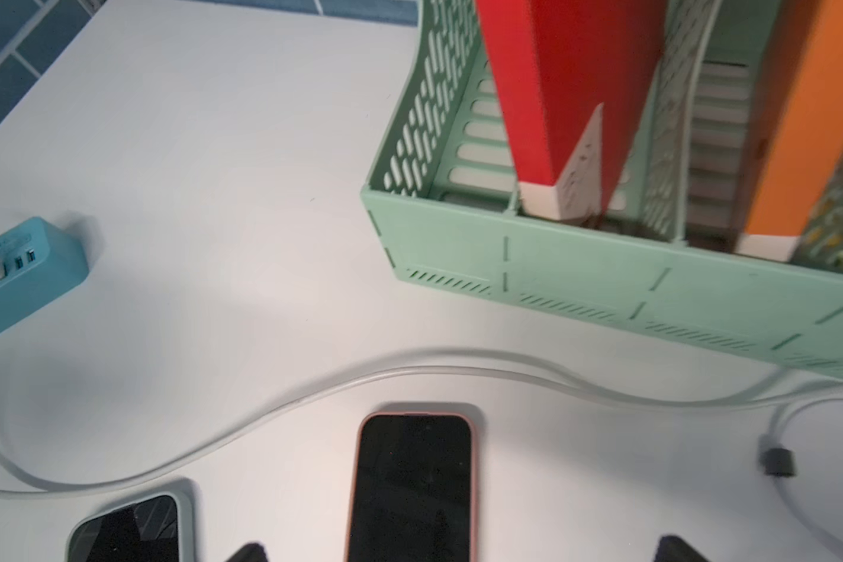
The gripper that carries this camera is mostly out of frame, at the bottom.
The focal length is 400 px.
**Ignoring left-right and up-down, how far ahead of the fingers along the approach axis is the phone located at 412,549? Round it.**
about 9 centimeters

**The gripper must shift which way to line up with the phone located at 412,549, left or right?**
left

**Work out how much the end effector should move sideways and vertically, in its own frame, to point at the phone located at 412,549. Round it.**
left: 2 centimeters / down: 12 centimeters

